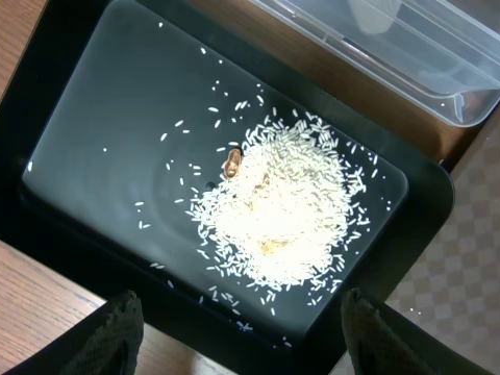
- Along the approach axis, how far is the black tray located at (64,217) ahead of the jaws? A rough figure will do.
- 15cm or so.
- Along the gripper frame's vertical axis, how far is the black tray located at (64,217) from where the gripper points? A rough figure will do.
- The gripper should go 6cm down.
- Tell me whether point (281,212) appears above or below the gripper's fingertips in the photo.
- Point (281,212) appears above the gripper's fingertips in the photo.
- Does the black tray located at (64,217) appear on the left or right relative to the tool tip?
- Left, as far as I can tell.
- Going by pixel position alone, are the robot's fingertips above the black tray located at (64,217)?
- No.
